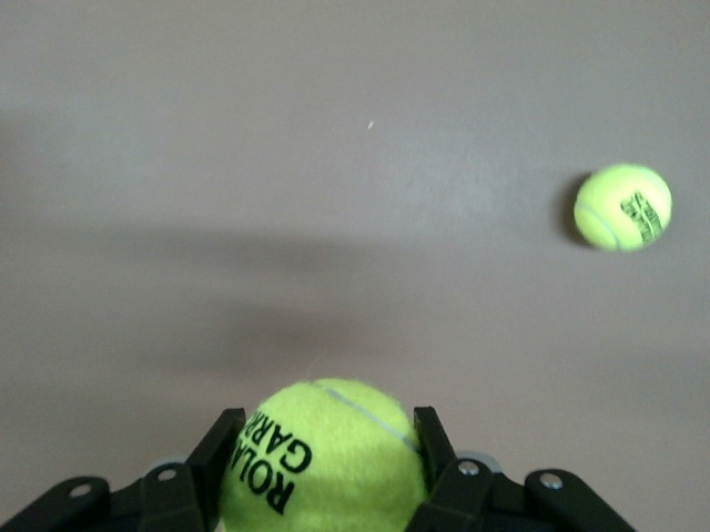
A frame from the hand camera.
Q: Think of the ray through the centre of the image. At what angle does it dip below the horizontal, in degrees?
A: 83
